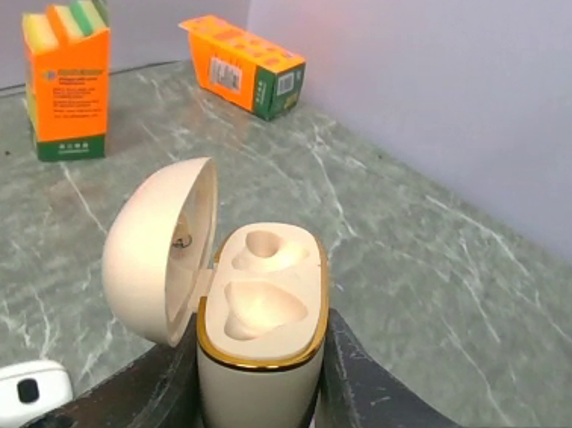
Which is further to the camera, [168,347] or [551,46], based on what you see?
[551,46]

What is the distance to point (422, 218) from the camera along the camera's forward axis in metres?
0.68

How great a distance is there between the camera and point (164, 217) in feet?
0.34

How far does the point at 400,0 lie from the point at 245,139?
0.858 ft

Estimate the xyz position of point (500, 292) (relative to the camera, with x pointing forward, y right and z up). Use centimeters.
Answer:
(59.8, 21.9, -8.1)

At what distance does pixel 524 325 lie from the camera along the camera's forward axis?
1.855 ft

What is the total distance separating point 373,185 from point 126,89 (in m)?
0.33

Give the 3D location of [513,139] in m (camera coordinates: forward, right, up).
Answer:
(0.712, 0.274, 0.088)

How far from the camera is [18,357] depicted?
0.42 m

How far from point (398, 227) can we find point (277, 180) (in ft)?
0.47

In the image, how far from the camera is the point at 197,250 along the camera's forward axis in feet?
0.39

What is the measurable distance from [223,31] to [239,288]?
74.0cm

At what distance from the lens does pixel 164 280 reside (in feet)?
0.32

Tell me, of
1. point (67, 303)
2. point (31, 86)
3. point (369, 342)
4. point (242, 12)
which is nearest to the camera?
point (67, 303)

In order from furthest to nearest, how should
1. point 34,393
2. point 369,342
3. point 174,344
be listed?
point 369,342 > point 34,393 > point 174,344

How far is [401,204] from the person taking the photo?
0.69 m

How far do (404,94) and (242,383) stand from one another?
0.74m

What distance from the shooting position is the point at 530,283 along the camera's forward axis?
0.62 metres

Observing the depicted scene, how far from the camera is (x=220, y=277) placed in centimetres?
11.3

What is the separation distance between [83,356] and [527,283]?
450 millimetres

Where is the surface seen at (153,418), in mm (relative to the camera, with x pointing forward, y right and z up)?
(78, -18, -27)

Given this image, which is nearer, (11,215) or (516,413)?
(516,413)

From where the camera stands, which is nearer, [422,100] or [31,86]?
[31,86]
